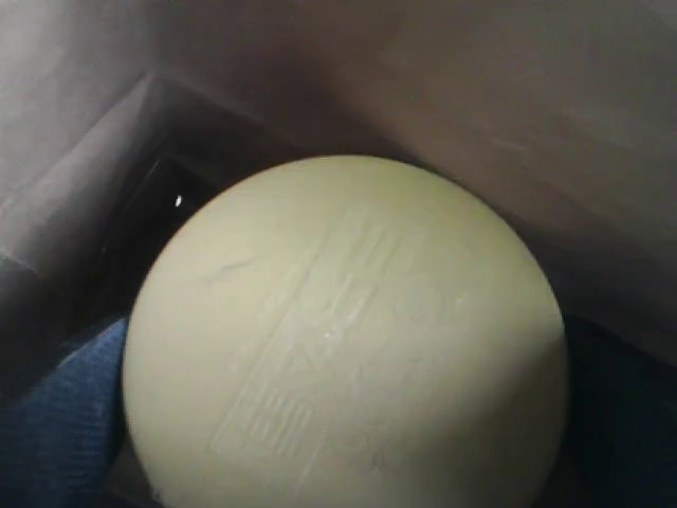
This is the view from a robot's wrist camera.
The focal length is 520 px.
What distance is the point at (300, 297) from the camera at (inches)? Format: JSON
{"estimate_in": 3.1}
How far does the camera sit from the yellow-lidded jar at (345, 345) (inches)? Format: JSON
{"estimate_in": 3.0}
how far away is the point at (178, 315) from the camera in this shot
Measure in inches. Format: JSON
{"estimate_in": 3.2}
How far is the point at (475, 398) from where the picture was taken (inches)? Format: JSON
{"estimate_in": 3.0}
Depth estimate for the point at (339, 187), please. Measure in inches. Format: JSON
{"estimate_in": 3.5}
